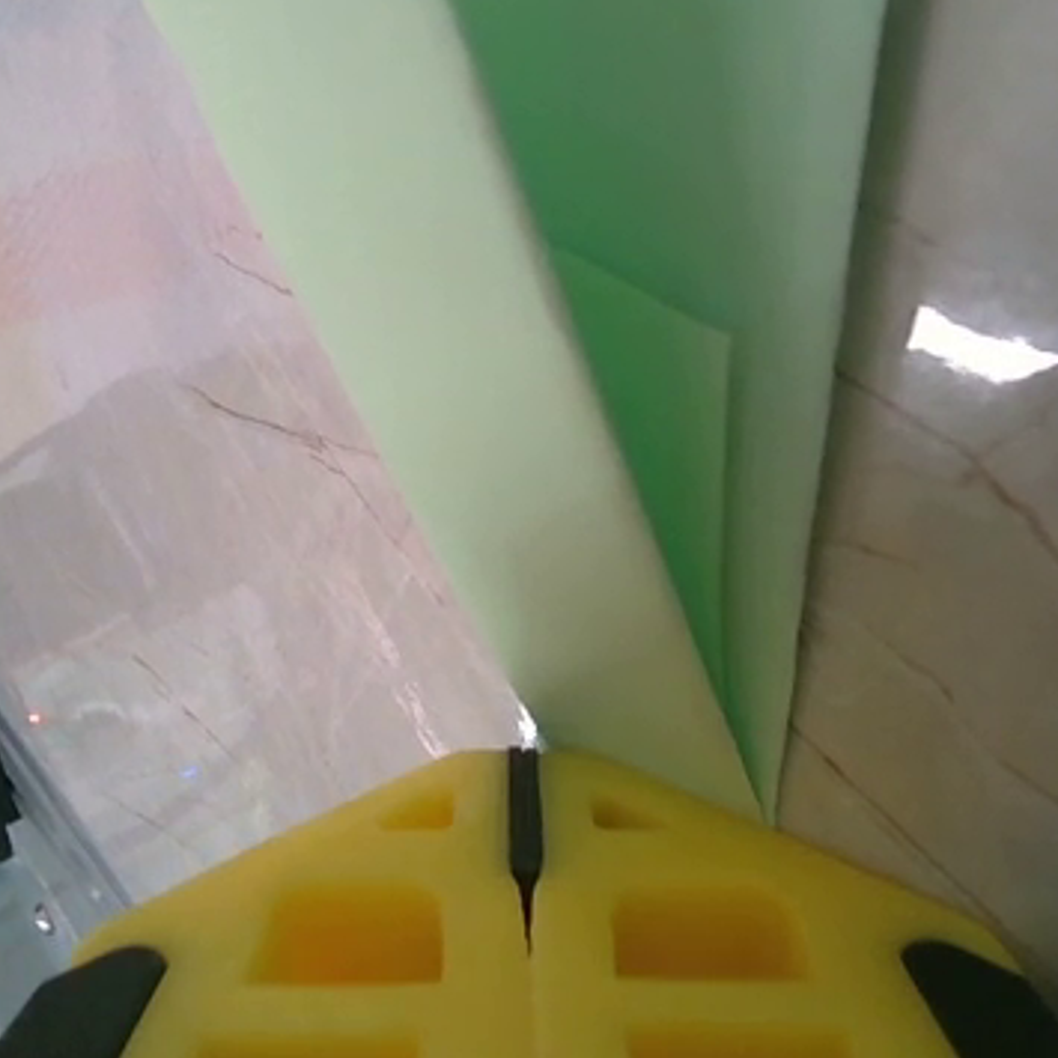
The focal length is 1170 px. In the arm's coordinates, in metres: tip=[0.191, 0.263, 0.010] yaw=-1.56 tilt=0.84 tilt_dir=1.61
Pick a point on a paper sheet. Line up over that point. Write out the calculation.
Paper sheet: at (675, 16)
Where the gripper would land: (565, 792)
Gap right in the image ≈ 0.011 m
Gap up in the image ≈ 0.063 m
Image right, in the arm's axes = (cos(yaw), sin(yaw)) = (cos(-1.56), sin(-1.56)) = (0.011, -1.000)
Image up, in the arm's axes = (-sin(yaw), cos(yaw)) = (1.000, 0.011)
Move = gap right × image right + gap up × image up = 0.011 × (0.011, -1.000) + 0.063 × (1.000, 0.011) = (0.063, -0.010) m
New position = tip + move = (0.191, 0.263) + (0.063, -0.010) = (0.254, 0.253) m
Length of the move = √(0.063² + (-0.010)²) = 0.064 m
Already lined up (within 0.02 m)? 0.064 ≥ 0.02, so no
